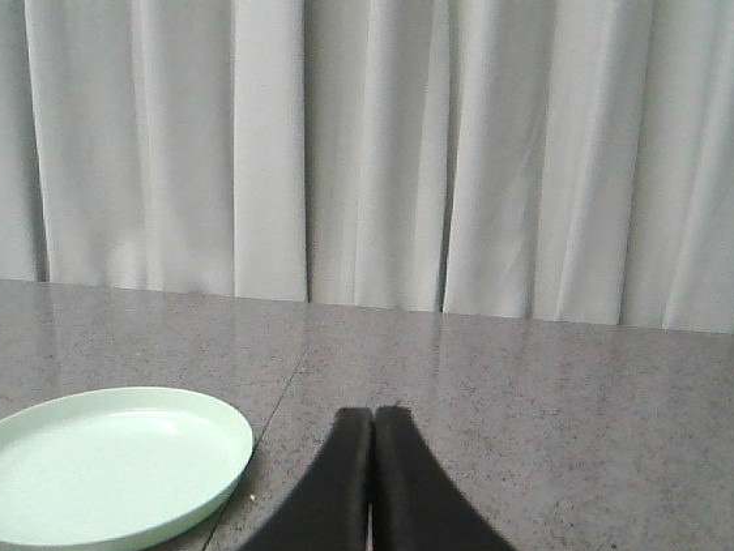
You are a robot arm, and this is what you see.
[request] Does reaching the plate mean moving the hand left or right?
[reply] left
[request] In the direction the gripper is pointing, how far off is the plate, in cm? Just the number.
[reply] 25.3
